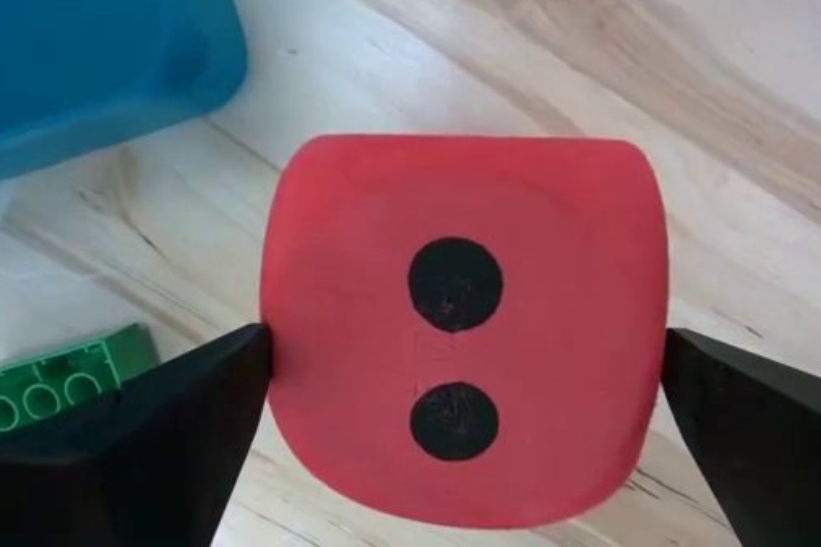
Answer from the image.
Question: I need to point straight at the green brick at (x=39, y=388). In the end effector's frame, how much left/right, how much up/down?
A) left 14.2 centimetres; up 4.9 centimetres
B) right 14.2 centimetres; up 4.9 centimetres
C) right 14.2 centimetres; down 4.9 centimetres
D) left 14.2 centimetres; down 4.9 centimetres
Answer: D) left 14.2 centimetres; down 4.9 centimetres

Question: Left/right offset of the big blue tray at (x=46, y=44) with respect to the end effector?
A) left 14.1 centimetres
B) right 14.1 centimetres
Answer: A) left 14.1 centimetres

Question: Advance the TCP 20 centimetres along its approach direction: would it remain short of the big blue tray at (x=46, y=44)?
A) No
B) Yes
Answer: A) No

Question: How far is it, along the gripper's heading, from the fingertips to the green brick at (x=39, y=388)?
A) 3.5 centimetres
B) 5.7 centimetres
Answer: B) 5.7 centimetres

